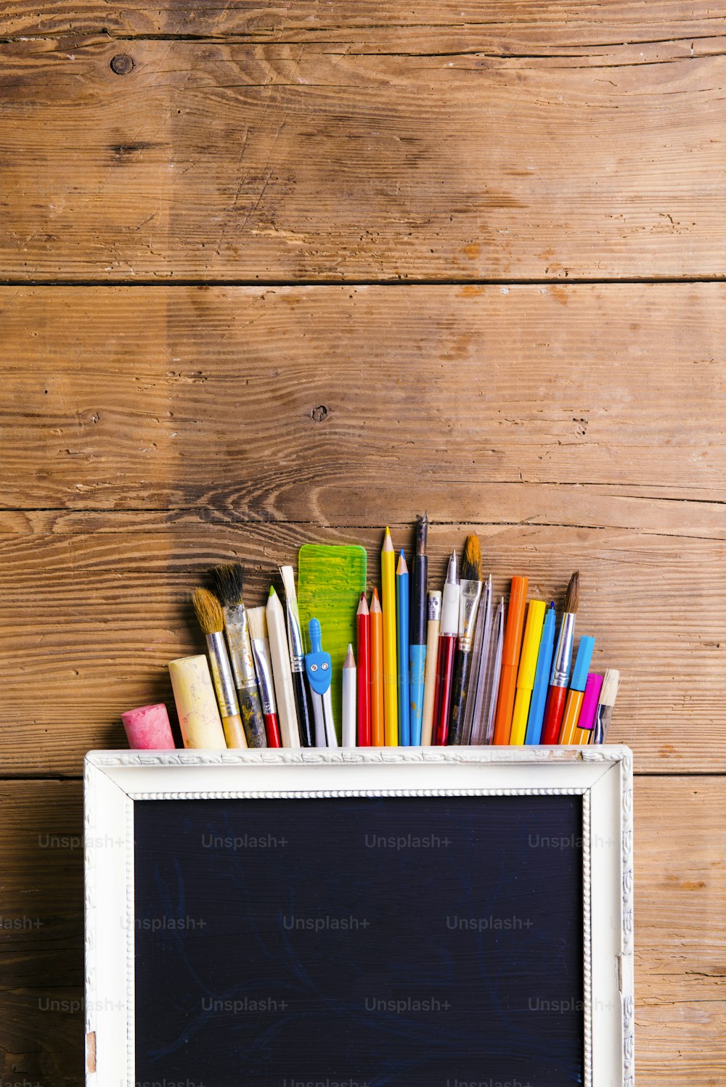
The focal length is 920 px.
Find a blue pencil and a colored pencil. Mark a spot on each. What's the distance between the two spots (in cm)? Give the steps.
Blue pencil: at (402, 651), depth ~ 45.8 cm
Colored pencil: at (417, 633), depth ~ 46.0 cm
Offset across the image ~ 1.2 cm
Depth offset = 46.0 - 45.8 = 0.2 cm
Total distance = sqrt(offset across the image**2 + depth offset**2) = sqrt(1.2**2 + 0.2**2) = 1.2 cm
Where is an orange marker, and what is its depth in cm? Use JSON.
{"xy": [510, 660], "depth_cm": 45.8}
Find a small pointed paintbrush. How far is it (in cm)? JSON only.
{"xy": [464, 634], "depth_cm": 46.1}
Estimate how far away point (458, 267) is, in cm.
47.8
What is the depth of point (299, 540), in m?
0.476
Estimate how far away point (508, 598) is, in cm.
47.6
